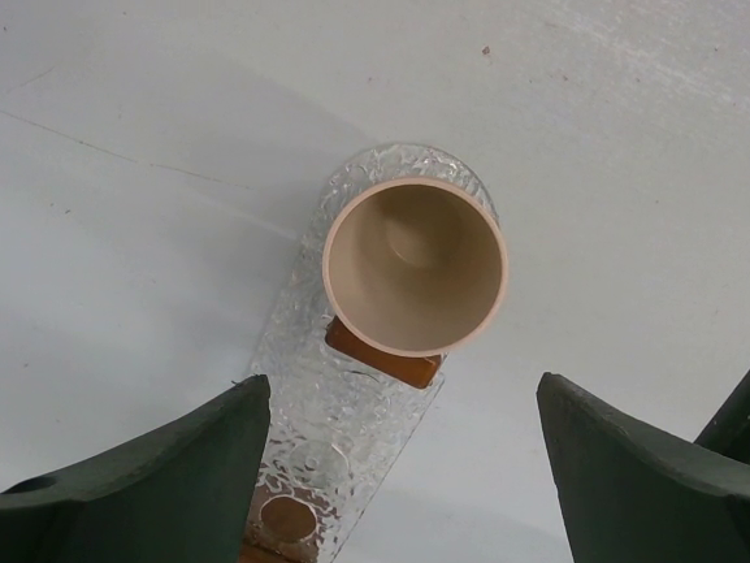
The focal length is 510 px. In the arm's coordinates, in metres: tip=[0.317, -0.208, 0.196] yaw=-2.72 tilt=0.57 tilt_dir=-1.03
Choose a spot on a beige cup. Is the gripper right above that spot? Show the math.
Beige cup: at (416, 265)
Spot straight below the gripper: (429, 255)
Offset right in the image: about -0.009 m
Offset up in the image: about -0.007 m
Image right, in the arm's axes = (cos(yaw), sin(yaw)) = (cos(-2.72), sin(-2.72)) = (-0.912, -0.409)
Image up, in the arm's axes = (-sin(yaw), cos(yaw)) = (0.409, -0.912)
Move = offset right * image right + offset up * image up = -0.009 * (-0.912, -0.409) + (-0.007) * (0.409, -0.912) = (0.005, 0.010) m
New position = tip + move = (0.317, -0.208) + (0.005, 0.010) = (0.322, -0.198) m
Distance to move = sqrt(0.005^2 + 0.010^2) = 0.011 m
Lined up (within 0.02 m)? 0.011 < 0.02, so yes
